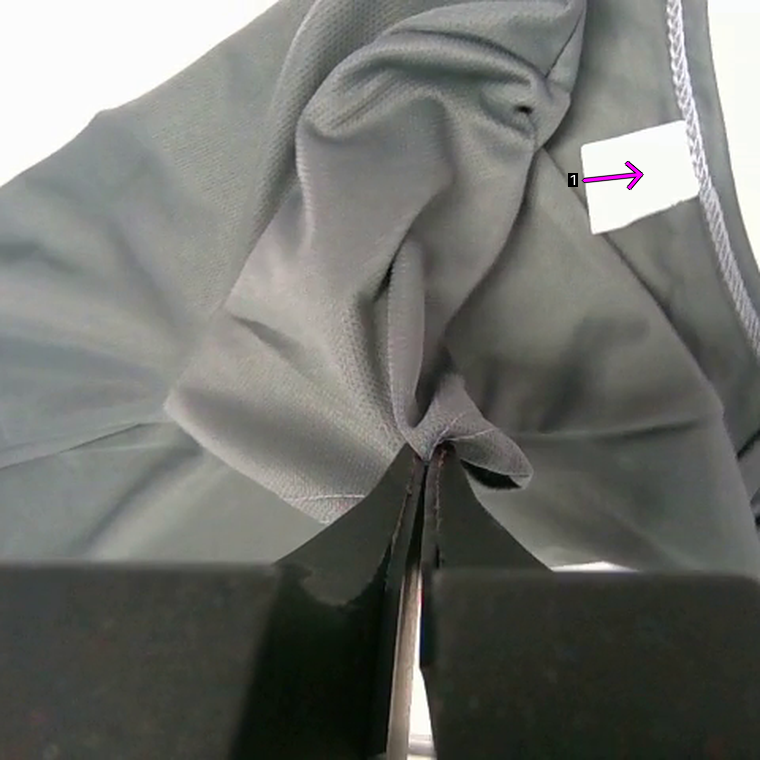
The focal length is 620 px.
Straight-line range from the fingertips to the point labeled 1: eleven centimetres.
